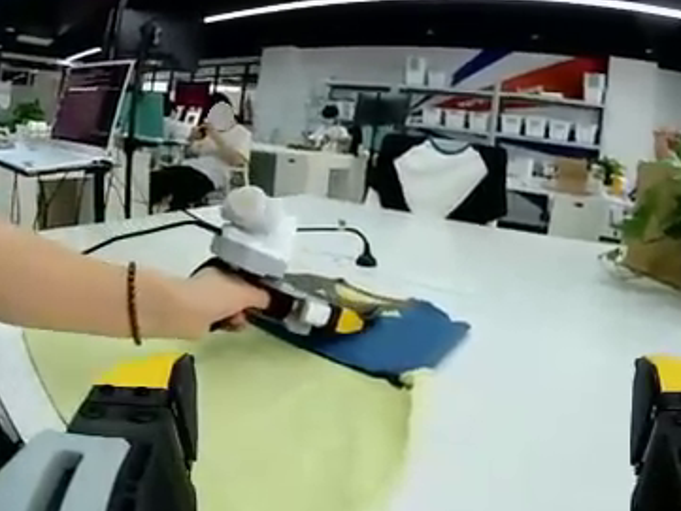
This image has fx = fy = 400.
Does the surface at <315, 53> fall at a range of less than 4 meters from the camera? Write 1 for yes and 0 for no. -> 0
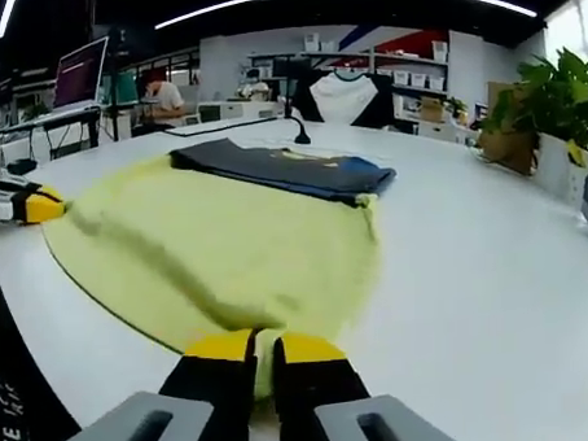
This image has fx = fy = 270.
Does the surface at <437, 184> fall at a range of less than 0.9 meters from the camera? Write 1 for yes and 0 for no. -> 1
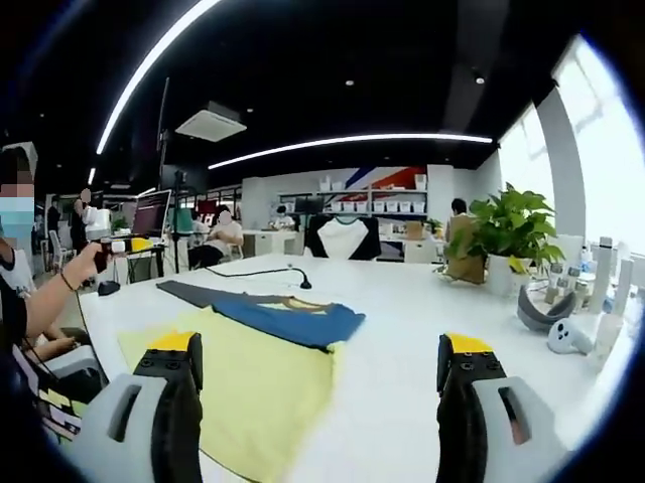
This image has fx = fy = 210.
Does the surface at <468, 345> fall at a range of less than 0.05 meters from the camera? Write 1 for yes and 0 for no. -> 0
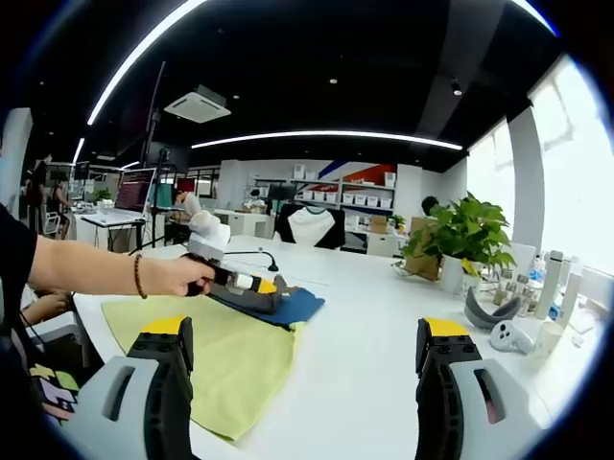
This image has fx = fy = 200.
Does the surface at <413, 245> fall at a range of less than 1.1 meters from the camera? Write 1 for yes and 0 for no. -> 1
